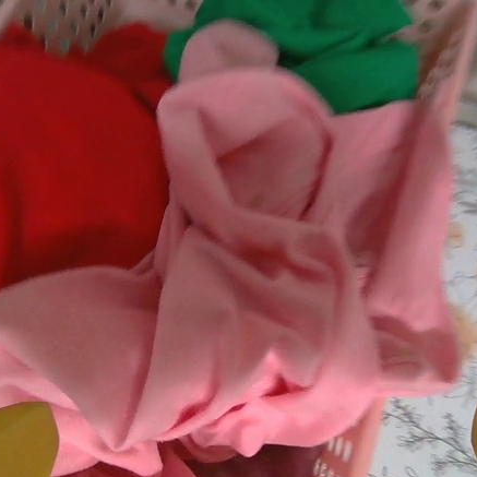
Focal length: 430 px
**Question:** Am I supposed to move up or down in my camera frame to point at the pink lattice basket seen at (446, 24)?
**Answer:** up

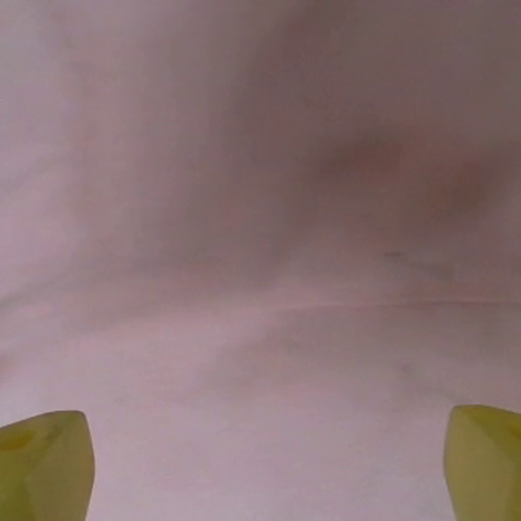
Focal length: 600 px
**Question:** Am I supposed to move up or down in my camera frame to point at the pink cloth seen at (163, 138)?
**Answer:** up

